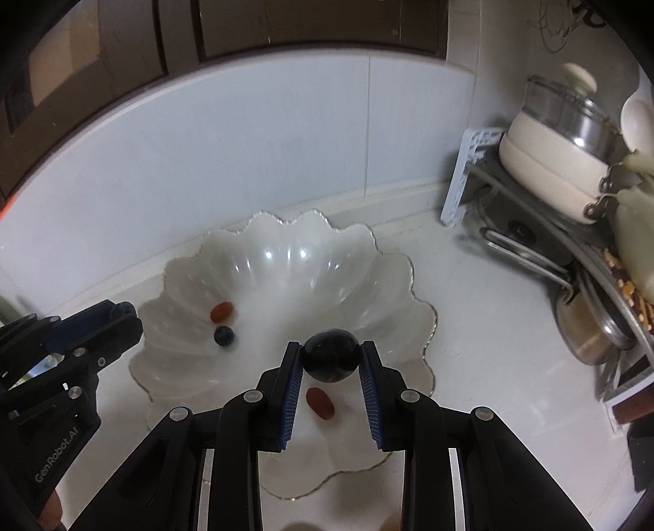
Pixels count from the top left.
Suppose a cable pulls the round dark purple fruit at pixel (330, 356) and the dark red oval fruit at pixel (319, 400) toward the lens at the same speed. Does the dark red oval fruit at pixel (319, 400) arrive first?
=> No
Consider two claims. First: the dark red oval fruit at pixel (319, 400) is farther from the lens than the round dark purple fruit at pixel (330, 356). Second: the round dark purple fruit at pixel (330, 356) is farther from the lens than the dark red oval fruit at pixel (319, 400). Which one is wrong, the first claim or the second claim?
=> The second claim
